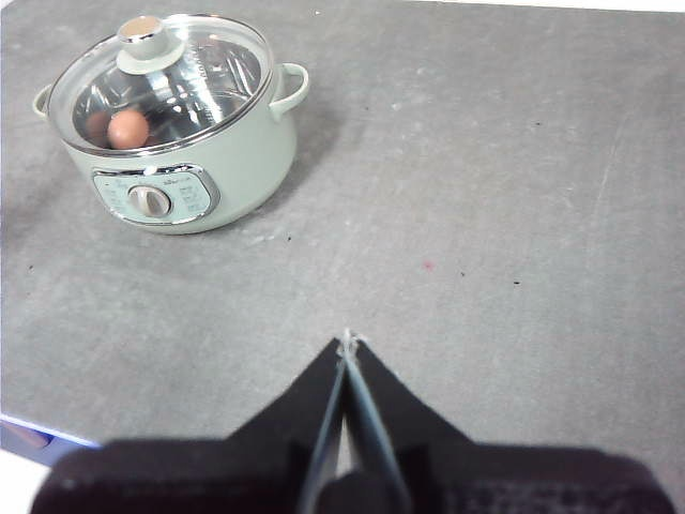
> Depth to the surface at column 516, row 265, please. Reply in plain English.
Measured from the camera, the surface at column 516, row 265 is 49.4 cm away.
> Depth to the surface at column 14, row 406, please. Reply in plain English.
Measured from the camera, the surface at column 14, row 406 is 45.7 cm away.
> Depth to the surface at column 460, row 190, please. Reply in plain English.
Measured from the camera, the surface at column 460, row 190 is 55.9 cm away.
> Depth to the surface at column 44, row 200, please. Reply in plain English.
Measured from the camera, the surface at column 44, row 200 is 61.5 cm away.
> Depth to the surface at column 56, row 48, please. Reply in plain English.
Measured from the camera, the surface at column 56, row 48 is 82.8 cm away.
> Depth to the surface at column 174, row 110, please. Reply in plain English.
Measured from the camera, the surface at column 174, row 110 is 59.6 cm away.
